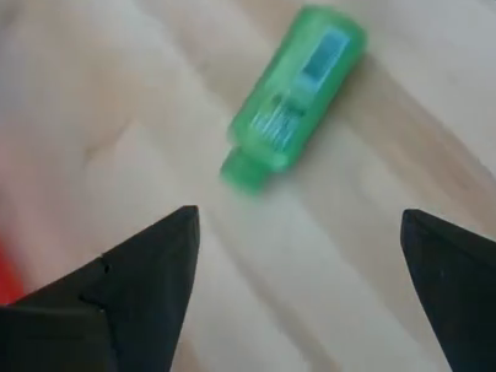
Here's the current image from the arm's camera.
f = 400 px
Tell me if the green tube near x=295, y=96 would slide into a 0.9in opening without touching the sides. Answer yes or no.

no

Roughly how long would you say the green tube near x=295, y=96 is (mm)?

100mm

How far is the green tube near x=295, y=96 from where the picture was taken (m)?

0.195m

